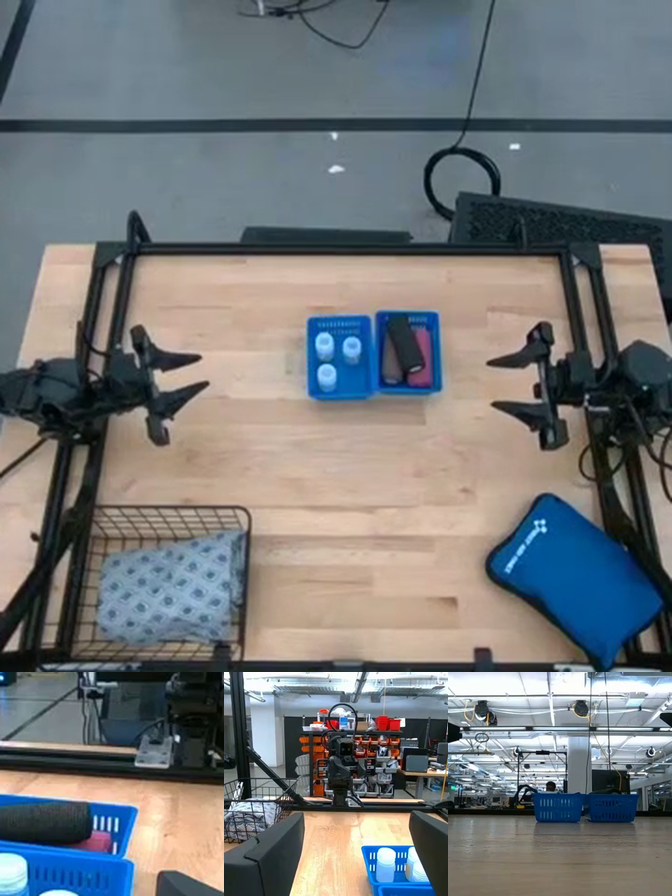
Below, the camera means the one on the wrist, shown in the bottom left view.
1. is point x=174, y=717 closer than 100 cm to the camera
Yep.
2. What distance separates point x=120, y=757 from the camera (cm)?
Around 80.8 cm.
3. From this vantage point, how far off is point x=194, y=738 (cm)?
Around 74.5 cm.
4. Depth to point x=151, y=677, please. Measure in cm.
Around 114.0 cm.
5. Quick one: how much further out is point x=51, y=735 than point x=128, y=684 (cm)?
Around 259.7 cm.
